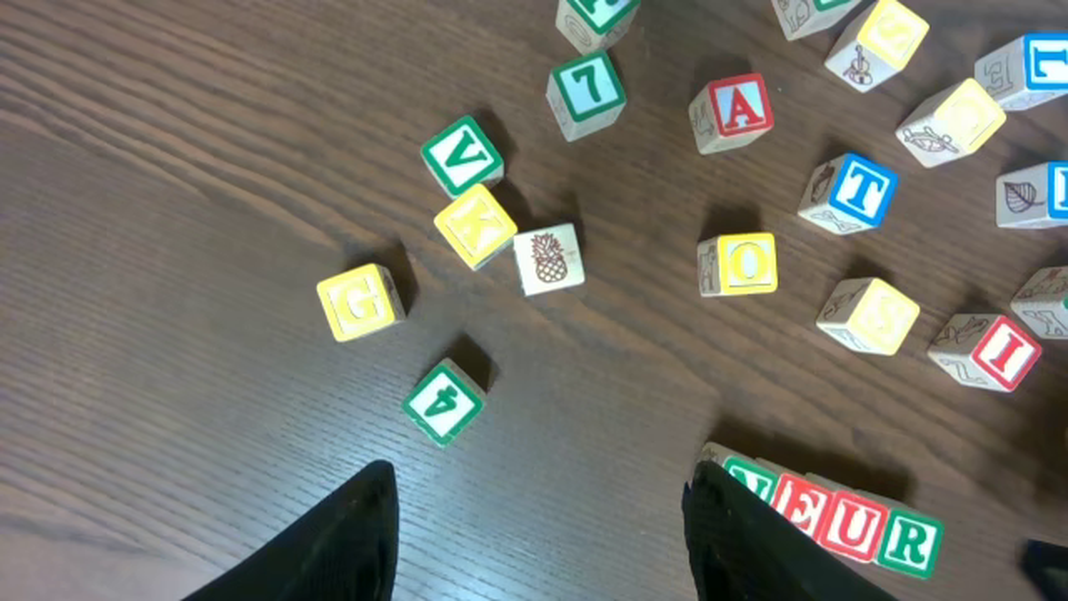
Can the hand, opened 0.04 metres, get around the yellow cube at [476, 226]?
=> Yes
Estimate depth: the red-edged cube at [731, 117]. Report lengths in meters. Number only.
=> 0.271
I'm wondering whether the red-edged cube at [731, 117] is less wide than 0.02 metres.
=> No
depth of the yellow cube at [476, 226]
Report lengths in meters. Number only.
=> 0.262
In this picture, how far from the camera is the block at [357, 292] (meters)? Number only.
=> 0.258
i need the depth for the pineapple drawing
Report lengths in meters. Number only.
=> 0.264
